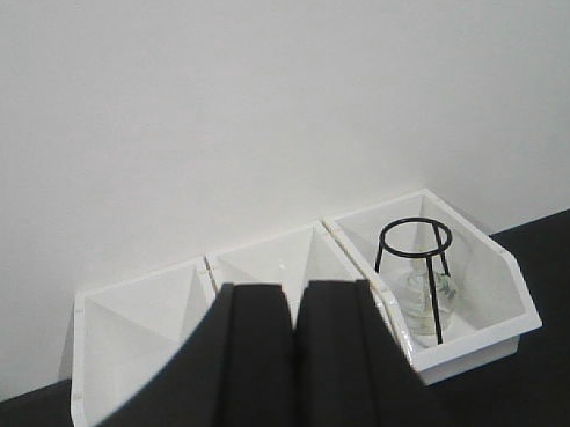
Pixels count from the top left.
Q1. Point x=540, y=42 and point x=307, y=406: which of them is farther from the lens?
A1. Point x=540, y=42 is deeper.

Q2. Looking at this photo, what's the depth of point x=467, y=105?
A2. Roughly 75.3 cm.

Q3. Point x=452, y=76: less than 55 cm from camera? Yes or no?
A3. No

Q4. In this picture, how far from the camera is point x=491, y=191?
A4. It's roughly 83.3 cm from the lens.

